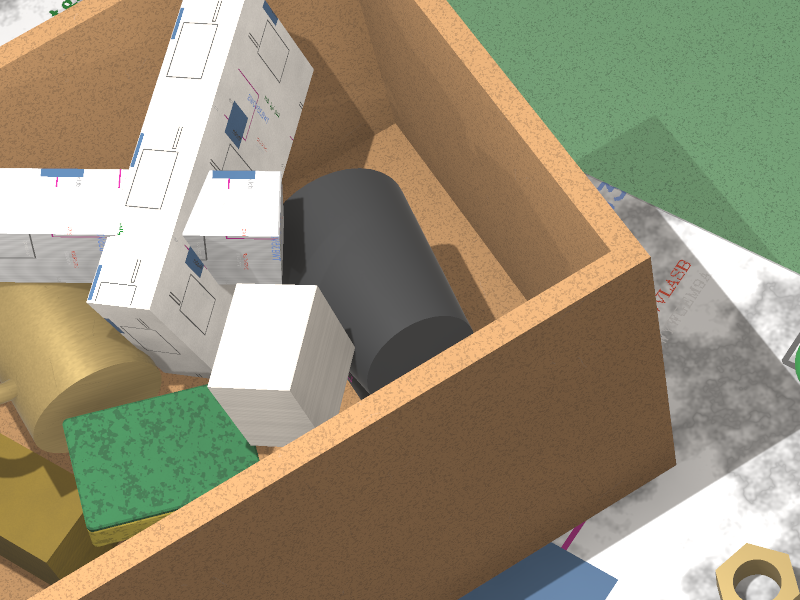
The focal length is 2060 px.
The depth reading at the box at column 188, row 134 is 1014 mm.
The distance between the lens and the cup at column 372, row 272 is 1028 mm.
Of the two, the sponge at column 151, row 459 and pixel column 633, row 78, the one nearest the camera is the sponge at column 151, row 459.
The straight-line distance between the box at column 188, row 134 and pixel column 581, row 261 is 202 mm.
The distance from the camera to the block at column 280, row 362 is 958 mm.
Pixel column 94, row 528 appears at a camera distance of 1007 mm.
